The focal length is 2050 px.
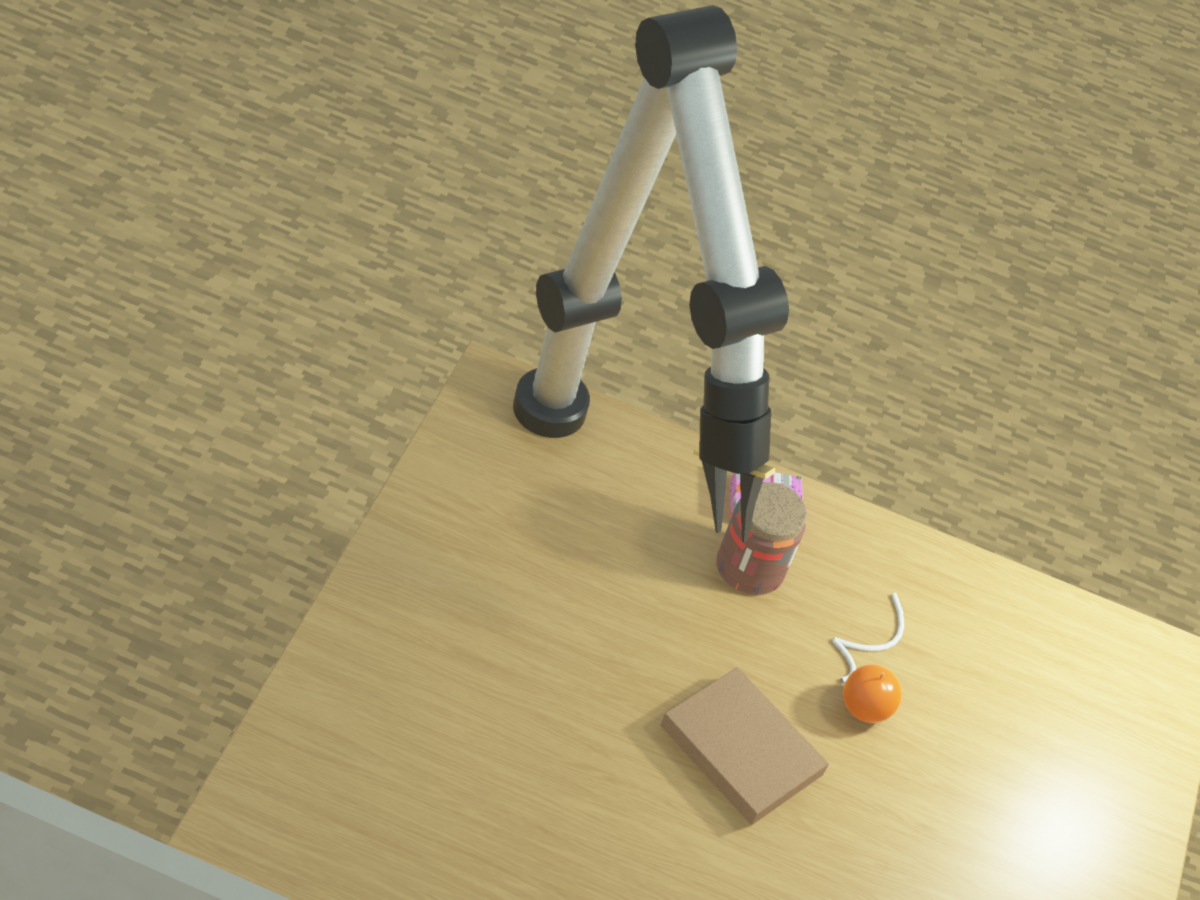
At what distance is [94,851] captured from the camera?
137.4 cm

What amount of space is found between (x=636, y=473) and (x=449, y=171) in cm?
134.1

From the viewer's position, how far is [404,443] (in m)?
3.169

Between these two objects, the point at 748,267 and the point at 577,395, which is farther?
the point at 577,395

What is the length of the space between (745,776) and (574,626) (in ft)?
0.841

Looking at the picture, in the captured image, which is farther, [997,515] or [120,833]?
[997,515]

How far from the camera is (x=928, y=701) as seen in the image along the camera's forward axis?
2.253 m

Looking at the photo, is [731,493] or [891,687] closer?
[891,687]

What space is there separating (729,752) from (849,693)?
156mm

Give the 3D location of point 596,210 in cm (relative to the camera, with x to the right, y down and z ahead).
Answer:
(-0.4, -24.9, 212.8)

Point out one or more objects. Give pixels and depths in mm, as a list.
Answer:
- jar (765,541): 2228 mm

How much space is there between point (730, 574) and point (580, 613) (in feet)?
0.584

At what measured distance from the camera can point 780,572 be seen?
2276mm

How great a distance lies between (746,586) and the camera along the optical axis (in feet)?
7.499

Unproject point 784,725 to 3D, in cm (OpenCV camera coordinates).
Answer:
(19.5, 29.2, 216.6)

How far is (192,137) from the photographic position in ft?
11.546

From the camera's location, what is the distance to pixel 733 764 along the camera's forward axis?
6.963 ft

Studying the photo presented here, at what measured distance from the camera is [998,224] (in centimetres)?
377.0
